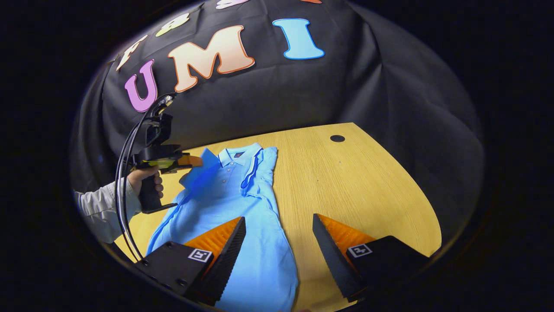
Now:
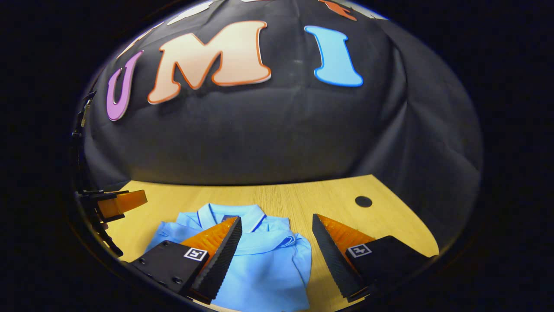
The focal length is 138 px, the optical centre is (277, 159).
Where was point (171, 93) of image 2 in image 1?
[192, 83]
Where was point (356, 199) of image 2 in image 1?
[331, 137]
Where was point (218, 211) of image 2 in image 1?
[232, 151]
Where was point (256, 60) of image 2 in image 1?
[243, 54]
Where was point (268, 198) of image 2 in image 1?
[266, 139]
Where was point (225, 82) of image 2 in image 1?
[226, 71]
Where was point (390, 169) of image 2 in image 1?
[374, 119]
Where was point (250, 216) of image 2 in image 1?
[252, 149]
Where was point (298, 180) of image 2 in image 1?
[289, 128]
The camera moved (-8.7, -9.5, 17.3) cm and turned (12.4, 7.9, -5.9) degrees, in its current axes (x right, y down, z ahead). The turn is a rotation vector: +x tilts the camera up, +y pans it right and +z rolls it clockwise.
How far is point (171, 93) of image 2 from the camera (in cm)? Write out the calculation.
In image 1: (192, 83)
Lens distortion: too large to triangulate
Depth by eye ~ 23.6 cm
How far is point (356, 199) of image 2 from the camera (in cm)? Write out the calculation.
In image 1: (331, 137)
Lens distortion: too large to triangulate
Depth by eye ~ 31.8 cm
